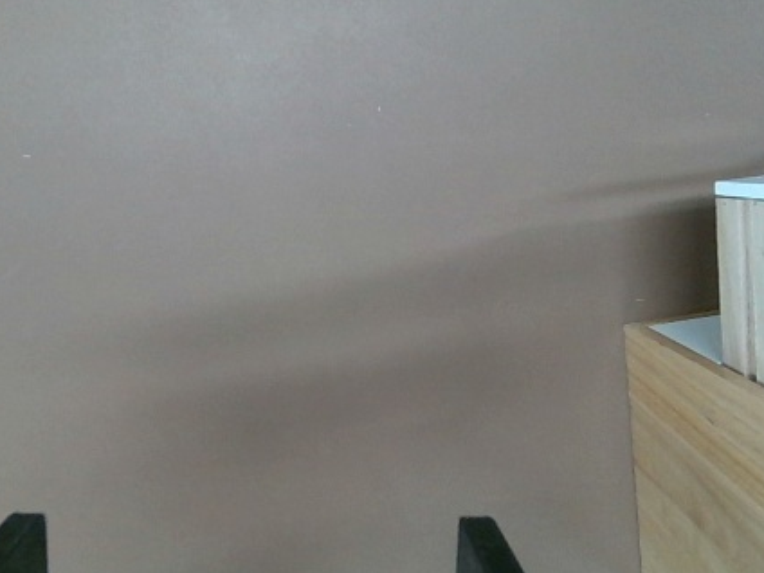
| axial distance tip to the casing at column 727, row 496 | 11 inches. |
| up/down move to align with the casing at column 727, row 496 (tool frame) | Down by 4 inches. |
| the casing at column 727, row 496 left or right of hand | Right. |
